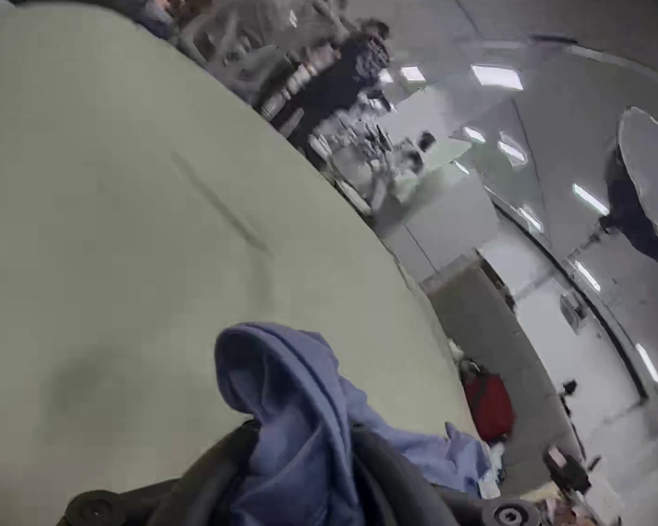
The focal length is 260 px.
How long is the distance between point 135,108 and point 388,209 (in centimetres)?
381.1

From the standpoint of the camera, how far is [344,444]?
0.071m

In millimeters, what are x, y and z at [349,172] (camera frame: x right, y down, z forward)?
(319, -1339, 3785)

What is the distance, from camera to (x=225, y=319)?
180 millimetres

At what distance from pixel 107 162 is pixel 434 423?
585mm

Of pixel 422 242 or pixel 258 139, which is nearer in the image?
pixel 258 139

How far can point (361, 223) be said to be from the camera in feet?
3.314

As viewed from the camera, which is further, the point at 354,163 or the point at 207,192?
the point at 354,163

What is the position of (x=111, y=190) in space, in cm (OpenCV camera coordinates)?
(-16.7, -6.4, 15.7)

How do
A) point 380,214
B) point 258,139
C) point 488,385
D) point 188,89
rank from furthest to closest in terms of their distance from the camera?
point 380,214 > point 488,385 > point 258,139 > point 188,89

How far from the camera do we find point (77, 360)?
8.1cm

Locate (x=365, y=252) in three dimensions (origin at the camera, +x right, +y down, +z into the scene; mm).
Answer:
(98, -30, 715)

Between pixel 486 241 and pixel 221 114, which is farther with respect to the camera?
pixel 486 241

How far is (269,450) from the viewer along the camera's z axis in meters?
0.069

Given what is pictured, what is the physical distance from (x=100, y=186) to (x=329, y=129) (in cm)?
380.0

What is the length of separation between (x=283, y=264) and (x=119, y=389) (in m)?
0.225

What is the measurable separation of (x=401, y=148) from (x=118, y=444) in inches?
130.75

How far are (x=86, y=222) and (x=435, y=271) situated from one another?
3.917 m

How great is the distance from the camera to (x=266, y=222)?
1.110 feet

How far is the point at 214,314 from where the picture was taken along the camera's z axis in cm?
17.4

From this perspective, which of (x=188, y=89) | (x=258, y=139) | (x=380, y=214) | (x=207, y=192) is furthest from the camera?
(x=380, y=214)

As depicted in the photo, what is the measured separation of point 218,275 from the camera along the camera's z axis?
0.203 metres

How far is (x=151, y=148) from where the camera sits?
23.0 cm
